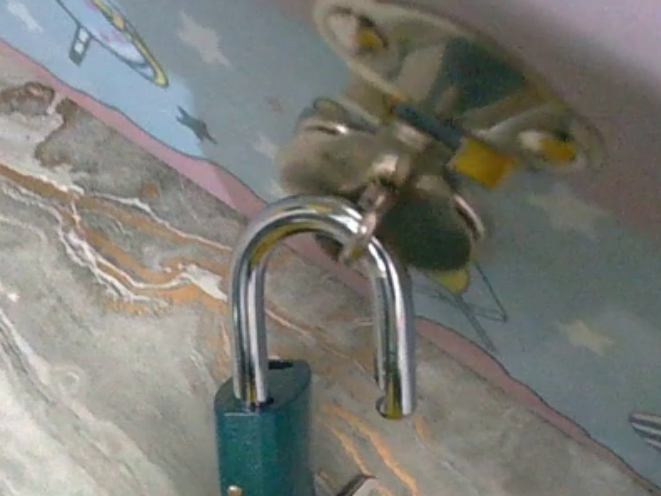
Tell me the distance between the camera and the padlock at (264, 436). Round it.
3 in.

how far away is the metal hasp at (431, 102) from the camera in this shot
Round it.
2 in.

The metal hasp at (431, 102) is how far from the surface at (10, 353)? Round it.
3 in.

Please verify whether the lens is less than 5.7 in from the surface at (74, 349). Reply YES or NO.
YES.

